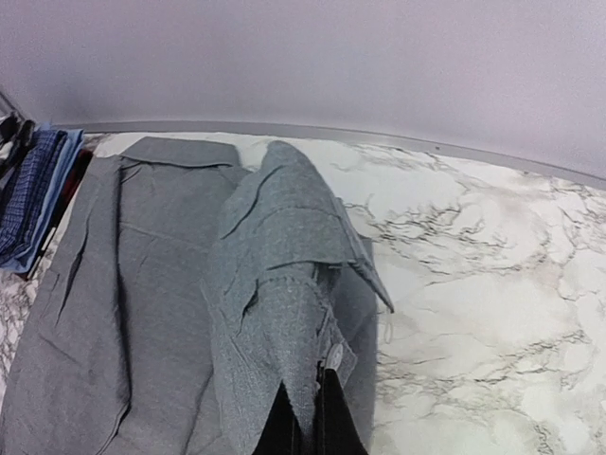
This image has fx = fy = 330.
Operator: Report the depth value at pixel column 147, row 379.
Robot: 25.5 cm
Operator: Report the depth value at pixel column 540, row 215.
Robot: 27.2 cm
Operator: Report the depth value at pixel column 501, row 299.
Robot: 24.5 cm
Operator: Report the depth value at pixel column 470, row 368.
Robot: 22.3 cm
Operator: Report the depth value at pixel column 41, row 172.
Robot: 34.5 cm
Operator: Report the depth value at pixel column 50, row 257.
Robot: 35.4 cm
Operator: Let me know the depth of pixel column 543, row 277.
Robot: 24.3 cm
